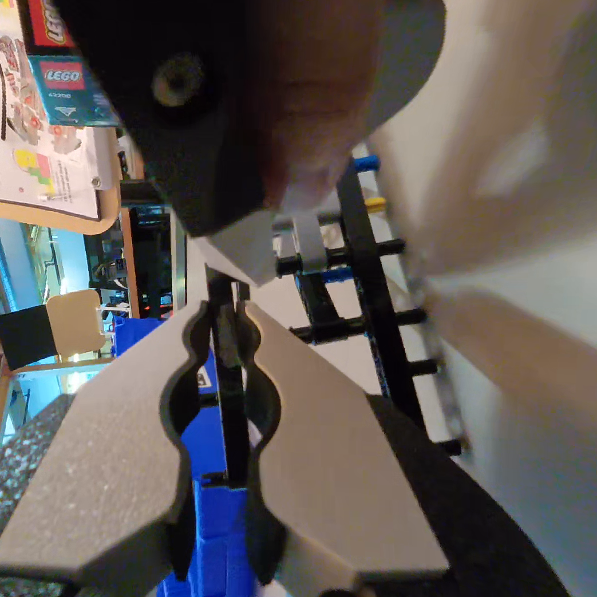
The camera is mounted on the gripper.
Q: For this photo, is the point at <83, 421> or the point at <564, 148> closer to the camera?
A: The point at <83, 421>.
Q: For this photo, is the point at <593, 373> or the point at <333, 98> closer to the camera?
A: The point at <333, 98>.
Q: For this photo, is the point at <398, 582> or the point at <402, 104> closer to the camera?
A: The point at <398, 582>.
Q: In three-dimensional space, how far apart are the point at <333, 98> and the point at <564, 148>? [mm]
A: 59 millimeters.
